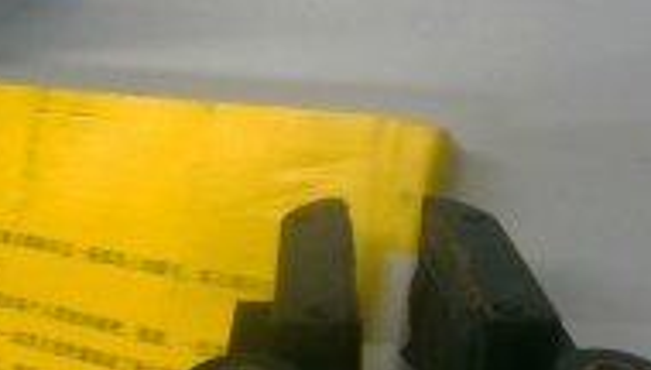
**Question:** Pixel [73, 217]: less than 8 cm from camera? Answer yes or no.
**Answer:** no

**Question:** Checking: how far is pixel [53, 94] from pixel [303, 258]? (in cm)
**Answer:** 7.2 cm

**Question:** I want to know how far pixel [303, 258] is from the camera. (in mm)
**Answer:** 82 mm

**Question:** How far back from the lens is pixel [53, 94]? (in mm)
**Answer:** 131 mm

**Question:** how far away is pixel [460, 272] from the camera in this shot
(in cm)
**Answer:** 7.7 cm

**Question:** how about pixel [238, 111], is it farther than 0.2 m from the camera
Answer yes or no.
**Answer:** no

